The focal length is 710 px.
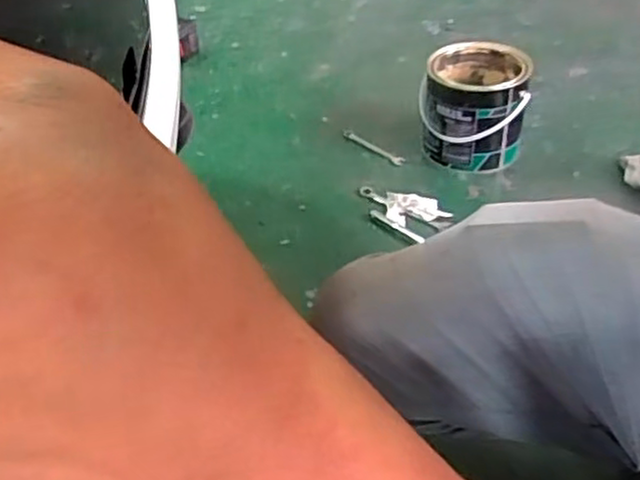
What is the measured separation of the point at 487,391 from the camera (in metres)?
0.558

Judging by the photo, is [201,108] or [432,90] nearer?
[432,90]

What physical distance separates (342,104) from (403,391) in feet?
3.026

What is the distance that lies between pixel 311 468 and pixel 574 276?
1.468ft

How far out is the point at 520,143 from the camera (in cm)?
123.7

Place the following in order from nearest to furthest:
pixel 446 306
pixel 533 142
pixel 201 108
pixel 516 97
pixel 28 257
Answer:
pixel 28 257 < pixel 446 306 < pixel 516 97 < pixel 533 142 < pixel 201 108

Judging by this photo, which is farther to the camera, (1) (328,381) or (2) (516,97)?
(2) (516,97)

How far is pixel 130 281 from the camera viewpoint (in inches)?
4.14

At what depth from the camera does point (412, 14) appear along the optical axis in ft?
5.558

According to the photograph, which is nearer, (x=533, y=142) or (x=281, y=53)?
(x=533, y=142)

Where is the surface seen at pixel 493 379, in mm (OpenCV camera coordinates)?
(129, 104, 553)

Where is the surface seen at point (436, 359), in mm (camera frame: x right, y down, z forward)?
(91, 94, 576)

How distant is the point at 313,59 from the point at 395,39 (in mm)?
200

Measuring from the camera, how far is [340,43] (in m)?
1.591

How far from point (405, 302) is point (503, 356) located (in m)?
0.089

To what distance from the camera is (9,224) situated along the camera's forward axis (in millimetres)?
92

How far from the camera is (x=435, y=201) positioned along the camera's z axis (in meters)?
1.099

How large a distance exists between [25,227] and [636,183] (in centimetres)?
115.0

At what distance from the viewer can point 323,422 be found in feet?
0.423

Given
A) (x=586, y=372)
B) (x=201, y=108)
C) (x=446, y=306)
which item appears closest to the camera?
(x=586, y=372)

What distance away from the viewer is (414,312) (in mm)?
589

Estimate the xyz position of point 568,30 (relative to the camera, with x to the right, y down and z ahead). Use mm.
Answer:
(530, -451, 1573)

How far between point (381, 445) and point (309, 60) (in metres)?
1.467
